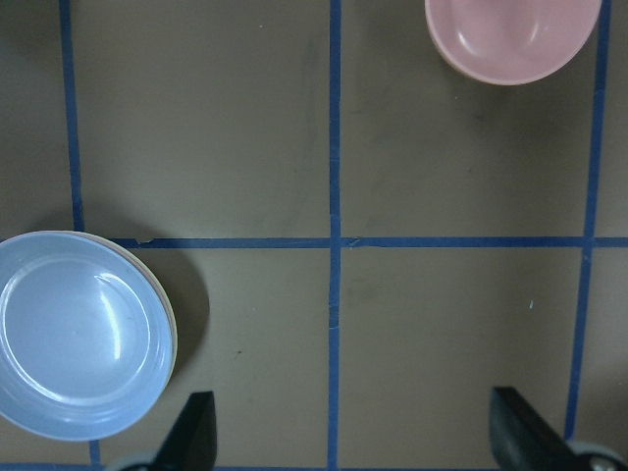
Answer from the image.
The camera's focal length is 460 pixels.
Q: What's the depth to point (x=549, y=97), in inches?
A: 16.3
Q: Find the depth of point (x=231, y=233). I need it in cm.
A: 43.7
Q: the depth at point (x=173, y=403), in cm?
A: 46.3
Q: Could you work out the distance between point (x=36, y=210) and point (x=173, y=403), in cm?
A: 23.2
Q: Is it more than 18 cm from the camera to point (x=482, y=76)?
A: Yes
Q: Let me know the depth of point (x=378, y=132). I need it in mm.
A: 421
